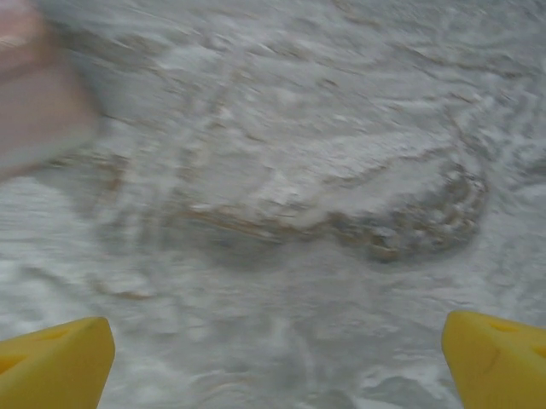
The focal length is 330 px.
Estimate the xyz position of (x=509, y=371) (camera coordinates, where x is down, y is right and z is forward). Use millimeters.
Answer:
(35, 50, 70)

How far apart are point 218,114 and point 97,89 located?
10.0 centimetres

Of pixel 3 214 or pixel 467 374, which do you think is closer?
pixel 467 374

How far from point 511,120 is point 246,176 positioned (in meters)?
0.210

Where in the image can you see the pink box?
(35,94)

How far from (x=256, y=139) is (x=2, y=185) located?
173 millimetres

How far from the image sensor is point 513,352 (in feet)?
0.224

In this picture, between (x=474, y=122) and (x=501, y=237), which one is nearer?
(x=501, y=237)

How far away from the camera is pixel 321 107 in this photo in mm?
260

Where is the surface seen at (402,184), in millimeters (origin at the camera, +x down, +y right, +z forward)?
(-13, 87, 228)

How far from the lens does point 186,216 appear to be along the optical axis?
21.3cm

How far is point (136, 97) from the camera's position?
260 mm

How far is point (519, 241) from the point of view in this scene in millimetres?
210

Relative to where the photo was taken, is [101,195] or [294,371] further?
[101,195]

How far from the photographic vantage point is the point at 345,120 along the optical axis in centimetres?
25.4

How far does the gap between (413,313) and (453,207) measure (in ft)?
0.260

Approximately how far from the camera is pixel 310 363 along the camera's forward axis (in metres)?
0.176

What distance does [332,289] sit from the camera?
0.635ft
